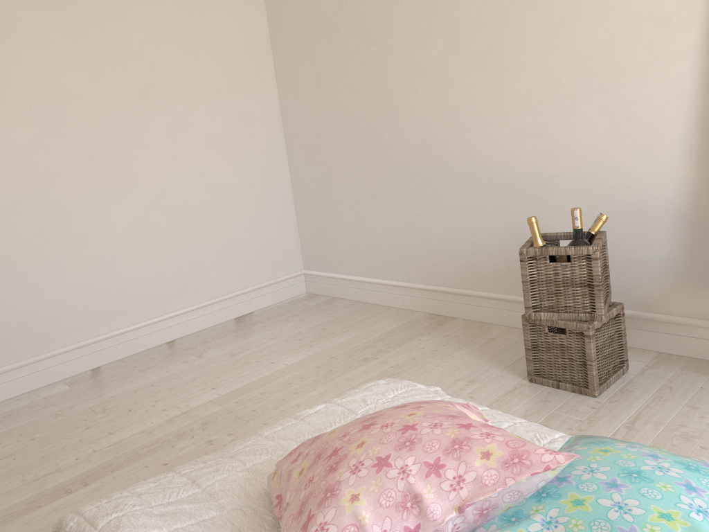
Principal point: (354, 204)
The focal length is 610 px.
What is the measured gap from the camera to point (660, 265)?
7.91 feet

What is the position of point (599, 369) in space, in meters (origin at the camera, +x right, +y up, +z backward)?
(0.88, -0.59, -2.20)

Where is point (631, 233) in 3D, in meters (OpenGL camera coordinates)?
(1.12, -0.12, -2.47)

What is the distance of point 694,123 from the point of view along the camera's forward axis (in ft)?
7.33

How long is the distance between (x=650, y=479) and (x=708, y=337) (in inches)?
77.7

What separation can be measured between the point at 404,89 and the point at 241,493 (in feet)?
8.30

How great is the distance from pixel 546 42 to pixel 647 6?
0.42 metres

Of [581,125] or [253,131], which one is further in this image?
[253,131]

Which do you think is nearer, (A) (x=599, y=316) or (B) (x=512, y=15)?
(A) (x=599, y=316)

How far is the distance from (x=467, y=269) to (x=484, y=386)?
0.84 m

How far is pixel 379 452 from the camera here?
28.8 inches

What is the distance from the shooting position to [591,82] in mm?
2479

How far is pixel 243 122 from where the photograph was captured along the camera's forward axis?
12.5 feet

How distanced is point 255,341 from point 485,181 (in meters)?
1.47

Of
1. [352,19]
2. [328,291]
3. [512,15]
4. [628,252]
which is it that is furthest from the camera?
[328,291]

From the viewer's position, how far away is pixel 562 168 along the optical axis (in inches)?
104

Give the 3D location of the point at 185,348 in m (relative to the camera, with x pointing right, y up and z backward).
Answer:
(-0.91, -0.78, -3.31)

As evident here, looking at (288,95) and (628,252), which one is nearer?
(628,252)

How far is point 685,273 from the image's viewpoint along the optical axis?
2.35 metres

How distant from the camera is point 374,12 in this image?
10.7 feet

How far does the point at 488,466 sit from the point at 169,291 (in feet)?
10.0

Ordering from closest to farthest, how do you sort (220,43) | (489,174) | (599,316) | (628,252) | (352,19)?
(599,316), (628,252), (489,174), (352,19), (220,43)

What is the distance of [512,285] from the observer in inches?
116
